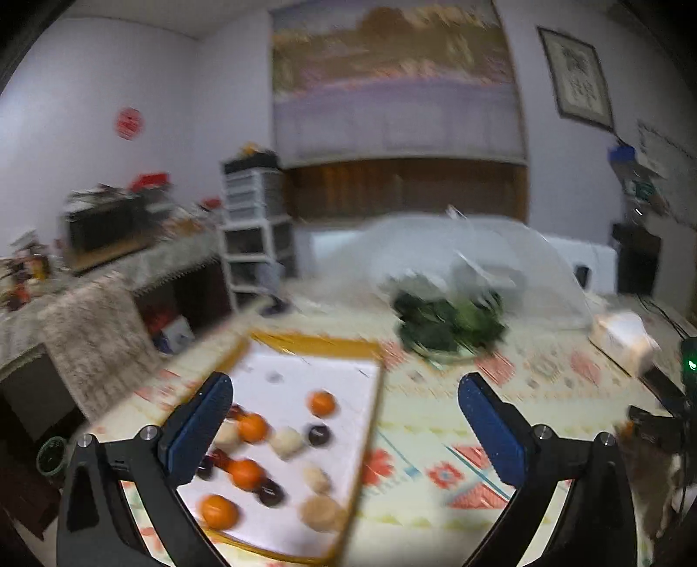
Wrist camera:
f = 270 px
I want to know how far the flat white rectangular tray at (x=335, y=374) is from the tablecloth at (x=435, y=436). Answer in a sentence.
Going straight from the flat white rectangular tray at (x=335, y=374) to the tablecloth at (x=435, y=436) covers 176 mm.
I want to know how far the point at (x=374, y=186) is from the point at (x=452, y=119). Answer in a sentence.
Going straight from the point at (x=374, y=186) to the point at (x=452, y=119) covers 650 mm.
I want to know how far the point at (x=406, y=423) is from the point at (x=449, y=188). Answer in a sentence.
Going straight from the point at (x=406, y=423) to the point at (x=449, y=188) covers 1485 mm.
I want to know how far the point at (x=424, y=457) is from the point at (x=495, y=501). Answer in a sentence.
Going straight from the point at (x=424, y=457) to the point at (x=495, y=501) covers 97 mm.
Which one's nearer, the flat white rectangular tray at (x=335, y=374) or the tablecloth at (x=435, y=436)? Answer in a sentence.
Looking at the flat white rectangular tray at (x=335, y=374) and the tablecloth at (x=435, y=436), the camera sits closer to the tablecloth.
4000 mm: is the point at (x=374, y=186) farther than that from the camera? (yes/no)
no
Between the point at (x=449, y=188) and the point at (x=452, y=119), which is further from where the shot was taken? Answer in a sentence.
In this photo, of the point at (x=452, y=119) and the point at (x=449, y=188), the more distant one is the point at (x=449, y=188).
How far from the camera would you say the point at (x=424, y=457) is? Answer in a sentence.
The point at (x=424, y=457) lies at roughly 242 mm from the camera.
